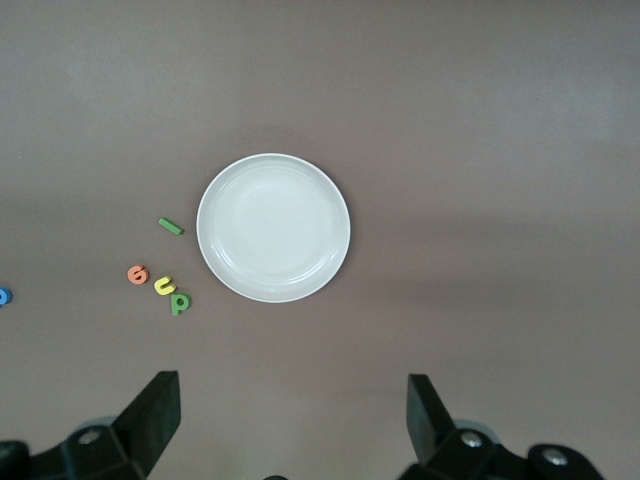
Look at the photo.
The end effector reaches the plate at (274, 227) with its fingertips after moving 2.0 inches left, 1.5 inches up and 14.3 inches forward.
